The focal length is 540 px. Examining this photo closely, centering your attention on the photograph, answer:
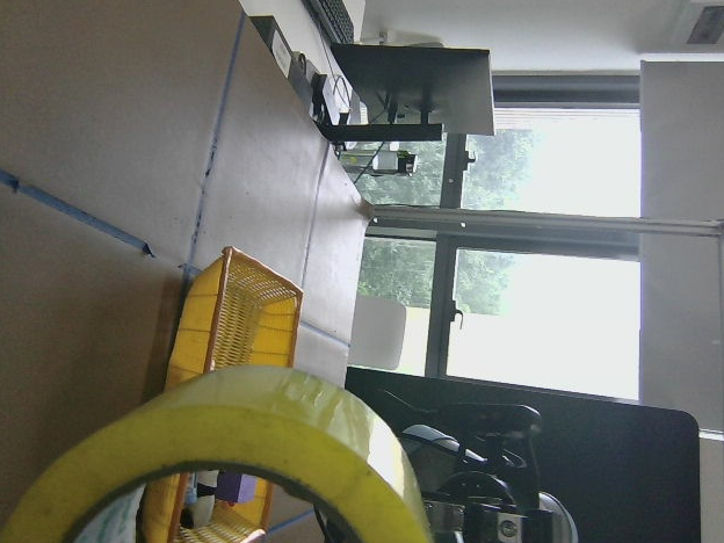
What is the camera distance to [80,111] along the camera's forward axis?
528 millimetres

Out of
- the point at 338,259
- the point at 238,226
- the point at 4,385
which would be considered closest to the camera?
the point at 4,385

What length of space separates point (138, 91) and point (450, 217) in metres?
1.004

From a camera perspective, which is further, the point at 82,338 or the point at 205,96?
the point at 205,96

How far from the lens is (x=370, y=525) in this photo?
12.8cm

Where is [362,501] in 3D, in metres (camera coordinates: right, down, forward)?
(0.000, 0.055, 0.128)

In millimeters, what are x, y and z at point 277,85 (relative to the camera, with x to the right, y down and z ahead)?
(-146, -324, 942)

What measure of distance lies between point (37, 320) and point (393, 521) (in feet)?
1.581

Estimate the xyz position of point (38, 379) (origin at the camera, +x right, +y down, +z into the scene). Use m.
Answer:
(-0.302, 0.102, 0.505)

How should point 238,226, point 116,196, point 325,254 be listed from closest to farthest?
point 116,196 → point 238,226 → point 325,254

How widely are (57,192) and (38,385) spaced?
0.599 ft

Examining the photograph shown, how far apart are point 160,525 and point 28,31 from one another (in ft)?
1.730

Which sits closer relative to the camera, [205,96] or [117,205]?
[117,205]

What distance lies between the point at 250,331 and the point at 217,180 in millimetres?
258

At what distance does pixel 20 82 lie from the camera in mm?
461

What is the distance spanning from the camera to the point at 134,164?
60.7 centimetres

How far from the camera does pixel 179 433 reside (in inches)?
5.10

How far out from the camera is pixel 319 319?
4.108ft

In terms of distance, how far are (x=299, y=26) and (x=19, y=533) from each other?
127.9 cm

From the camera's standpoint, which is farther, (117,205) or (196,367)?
(196,367)

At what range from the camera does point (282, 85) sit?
3.158 feet

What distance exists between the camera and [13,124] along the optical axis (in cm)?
45.8

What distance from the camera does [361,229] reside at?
1531mm
